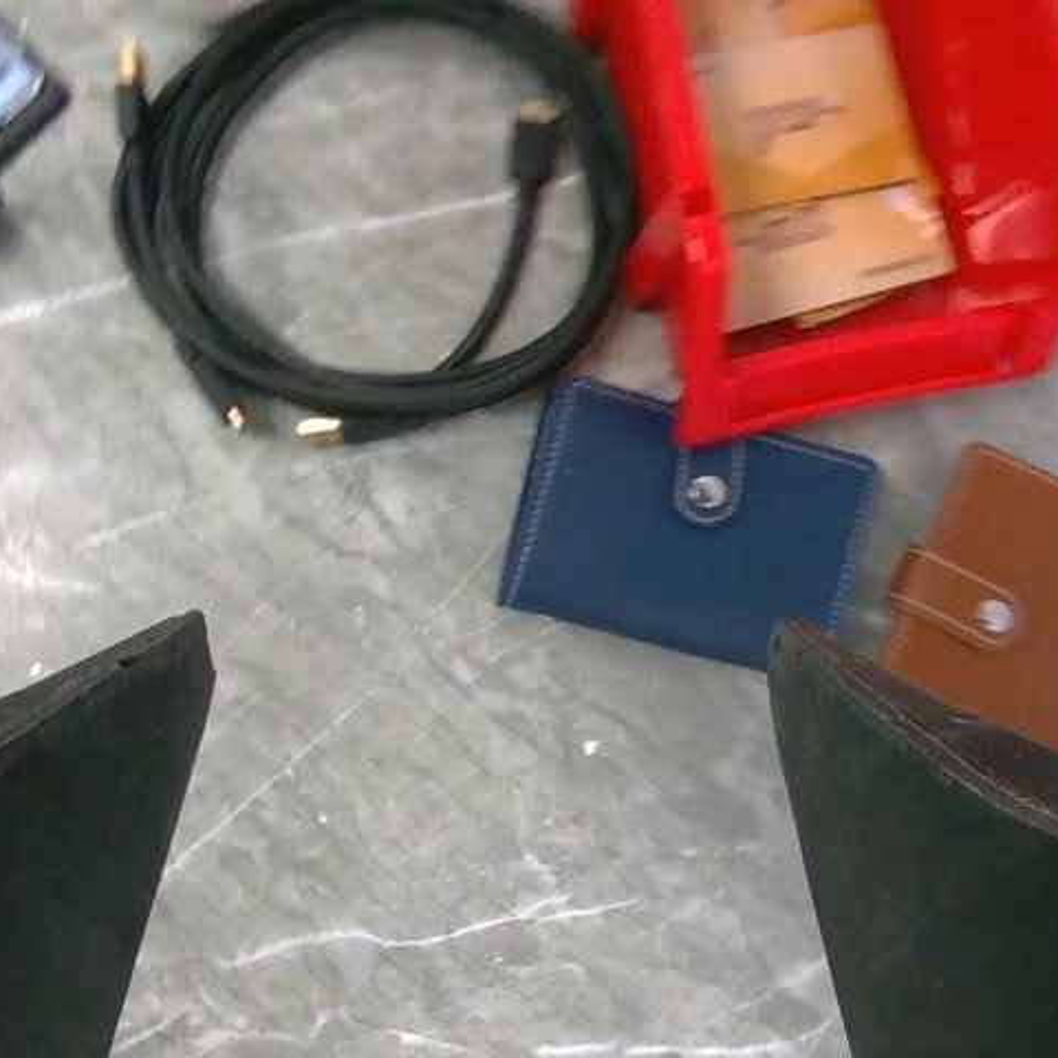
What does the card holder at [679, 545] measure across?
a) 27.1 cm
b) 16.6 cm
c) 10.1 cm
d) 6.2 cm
d)
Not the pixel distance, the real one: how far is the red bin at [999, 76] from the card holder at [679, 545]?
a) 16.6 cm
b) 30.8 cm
a)
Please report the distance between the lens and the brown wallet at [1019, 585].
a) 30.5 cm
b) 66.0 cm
a)
